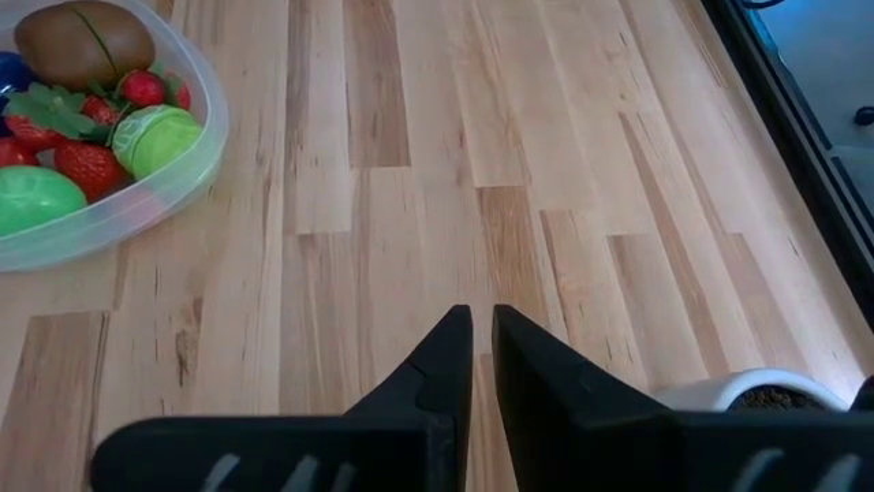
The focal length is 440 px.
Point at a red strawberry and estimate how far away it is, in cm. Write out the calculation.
Position in the image: (86, 163)
Opposite edges: (74, 180), (107, 148)
Size in pixels = sqrt((107 - 74)^2 + (180 - 148)^2) = 46 px
Real size ≈ 2.5 cm
Distance from the camera = focal length * real size / size in pixels = 440 * 2.5 / 46 = 23.9 cm
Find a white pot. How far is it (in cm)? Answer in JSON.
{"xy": [708, 395], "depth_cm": 21.1}
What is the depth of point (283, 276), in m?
0.271
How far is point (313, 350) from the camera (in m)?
0.255
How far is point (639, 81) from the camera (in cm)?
39.1
